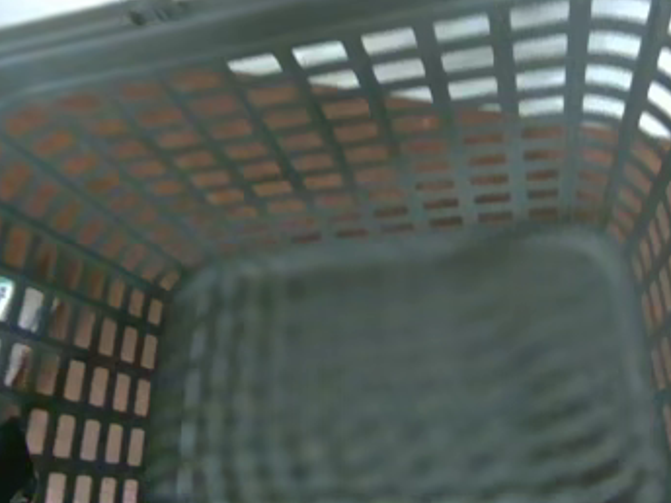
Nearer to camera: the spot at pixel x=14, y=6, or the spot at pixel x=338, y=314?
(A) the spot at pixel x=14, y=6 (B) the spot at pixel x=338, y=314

B

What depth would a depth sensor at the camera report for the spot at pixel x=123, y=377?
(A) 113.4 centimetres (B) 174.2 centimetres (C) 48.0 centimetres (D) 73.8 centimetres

C

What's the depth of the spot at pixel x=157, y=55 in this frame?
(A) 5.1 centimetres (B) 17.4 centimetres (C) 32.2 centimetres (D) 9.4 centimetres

C

